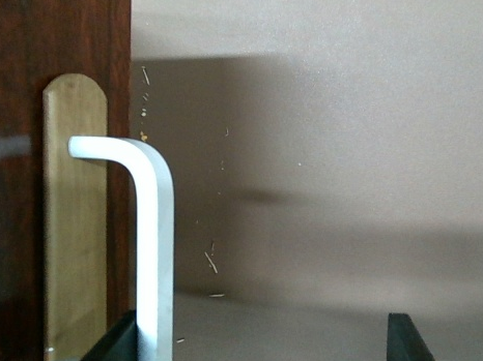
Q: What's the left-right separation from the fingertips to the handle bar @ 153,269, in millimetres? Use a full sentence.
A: The left/right gap between the gripper fingers and the handle bar @ 153,269 measures 36 millimeters left.
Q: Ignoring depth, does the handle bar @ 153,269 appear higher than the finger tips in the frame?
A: Yes.
